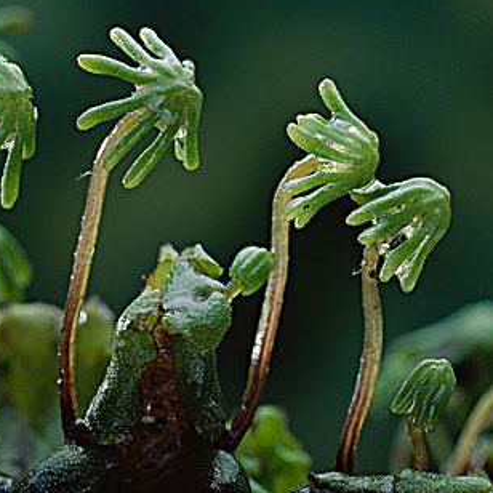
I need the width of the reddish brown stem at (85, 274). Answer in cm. 0.1 cm
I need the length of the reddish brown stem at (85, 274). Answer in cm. 1.9 cm
